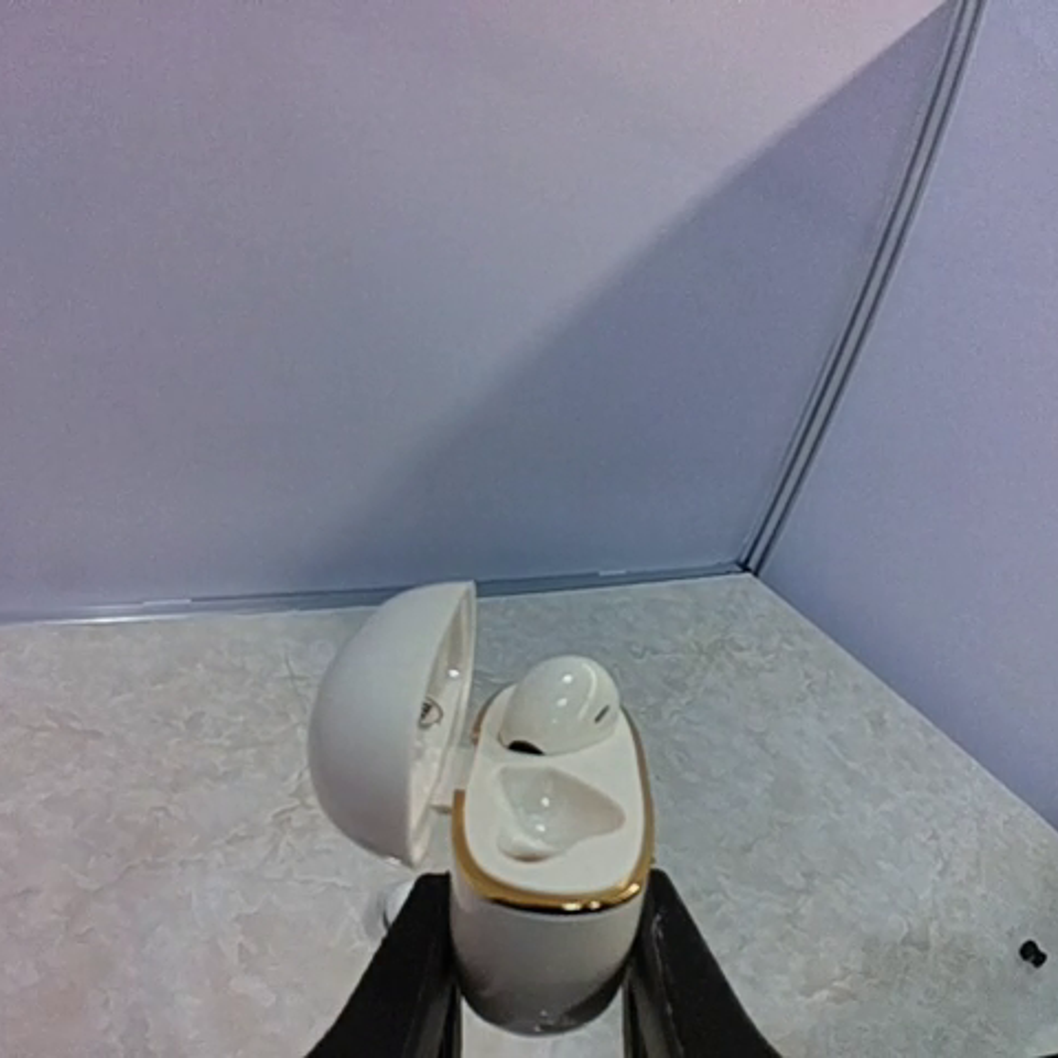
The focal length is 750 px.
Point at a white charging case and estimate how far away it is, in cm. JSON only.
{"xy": [552, 832], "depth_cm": 7.6}
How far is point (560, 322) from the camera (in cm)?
69.2
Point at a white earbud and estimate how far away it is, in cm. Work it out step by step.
Position in the image: (560, 710)
Opposite edges: (508, 706), (618, 706)
Size in the image = 618 − 508 = 110 px
Actual size ≈ 1.4 cm
Distance = focal length × actual size ÷ size in the image = 750 × 1.4 ÷ 110 = 9.5 cm
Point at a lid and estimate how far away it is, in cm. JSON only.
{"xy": [391, 706], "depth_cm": 8.0}
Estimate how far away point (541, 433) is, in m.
0.751
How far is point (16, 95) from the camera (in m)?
0.348
